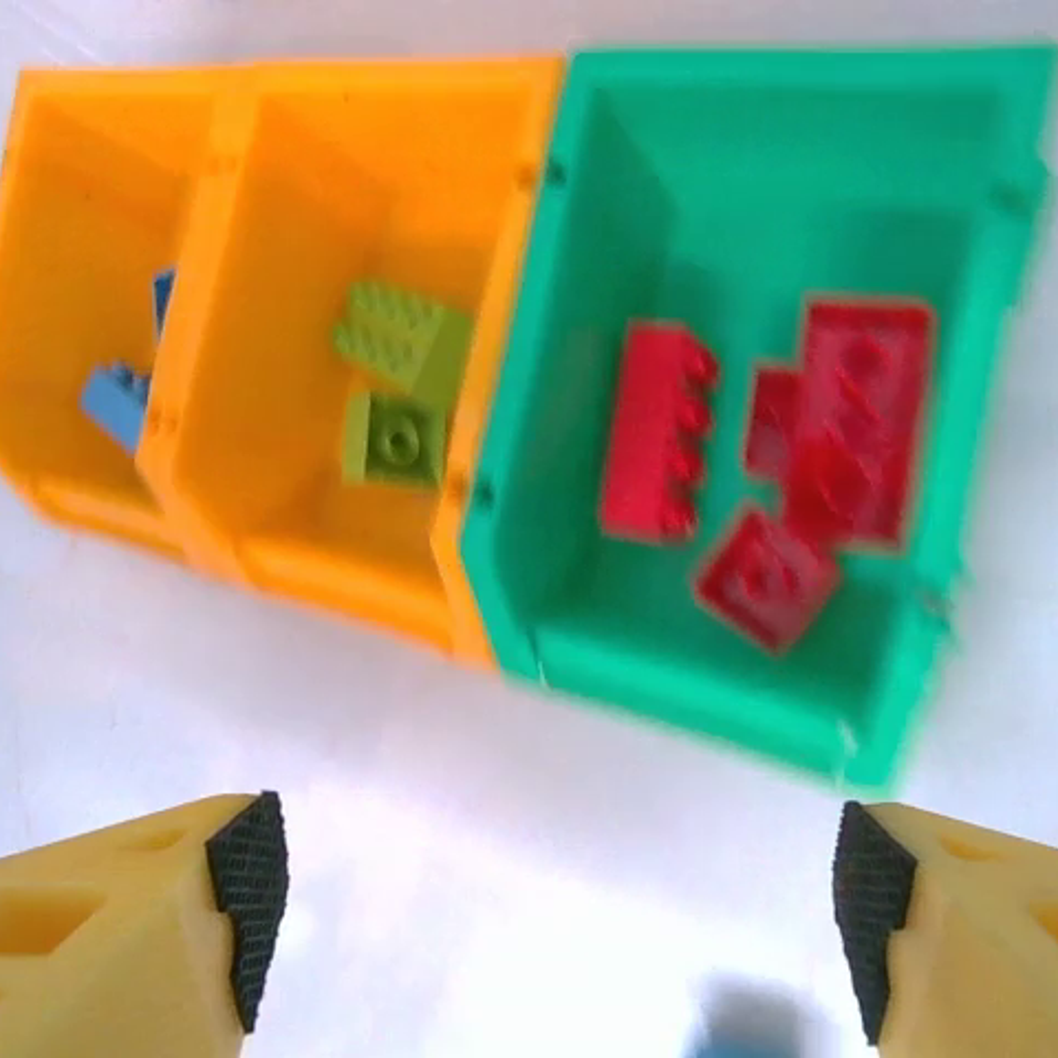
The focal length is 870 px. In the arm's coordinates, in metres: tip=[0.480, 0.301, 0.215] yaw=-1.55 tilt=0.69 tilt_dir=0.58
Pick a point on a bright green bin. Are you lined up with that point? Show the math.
Bright green bin: at (796, 76)
Going straight down, the gripper lands at: (782, 710)
Gap right in the picture ~ 0.012 m
Gap up in the picture ~ 0.155 m
Picture right, in the arm's axes = (cos(yaw), sin(yaw)) = (cos(-1.55), sin(-1.55)) = (0.021, -1.000)
Picture up, in the arm's axes = (-sin(yaw), cos(yaw)) = (1.000, 0.021)
Move = gap right * picture right + gap up * picture up = 0.012 * (0.021, -1.000) + 0.155 * (1.000, 0.021) = (0.155, -0.009) m
Goal = tip + move = (0.480, 0.301) + (0.155, -0.009) = (0.635, 0.292) m
Distance to move = sqrt(0.155**2 + (-0.009)**2) = 0.155 m
Lined up (within 0.02 m)? 0.155 >= 0.02, so no
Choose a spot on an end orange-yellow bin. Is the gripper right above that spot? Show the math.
End orange-yellow bin: at (93, 91)
Going straight down, the gripper lands at: (782, 710)
Gap right in the picture ~ -0.240 m
Gap up in the picture ~ 0.217 m
Picture right, in the arm's axes = (cos(yaw), sin(yaw)) = (cos(-1.55), sin(-1.55)) = (0.021, -1.000)
Picture up, in the arm's axes = (-sin(yaw), cos(yaw)) = (1.000, 0.021)
Move = gap right * picture right + gap up * picture up = -0.240 * (0.021, -1.000) + 0.217 * (1.000, 0.021) = (0.212, 0.245) m
Goal = tip + move = (0.480, 0.301) + (0.212, 0.245) = (0.692, 0.546) m
Distance to move = sqrt(0.212**2 + 0.245**2) = 0.324 m
Lined up (within 0.02 m)? 0.324 >= 0.02, so no
